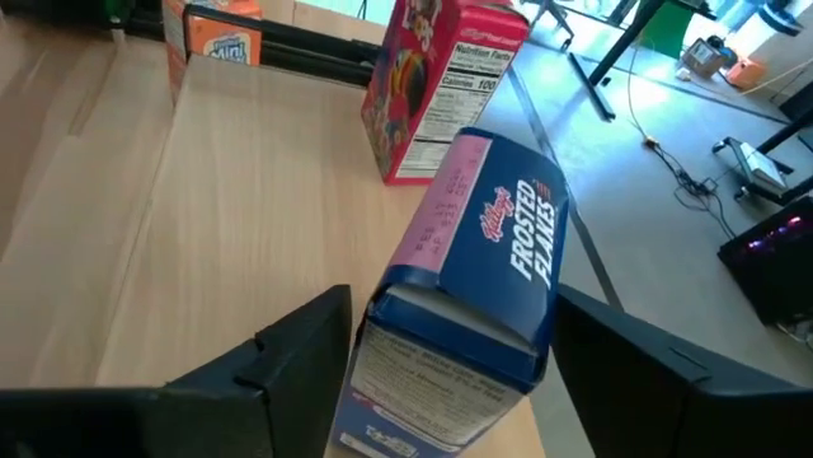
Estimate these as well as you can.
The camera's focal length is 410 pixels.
* **required lateral move for the orange box at [219, 40]:** Left
* **EE-frame vertical error the red box at [452, 40]:** Up 2.8 in
* **the blue cereal box at [450, 349] lateral offset from the gripper axis:** Left 0.1 in
* **Up/down to aim the fingers at the orange box at [219, 40] (camera frame):** Up
* **the orange box at [219, 40] offset from the gripper tips along pointing direction:** 12.4 in
* **TCP to the red box at [452, 40] along tool axis:** 4.7 in
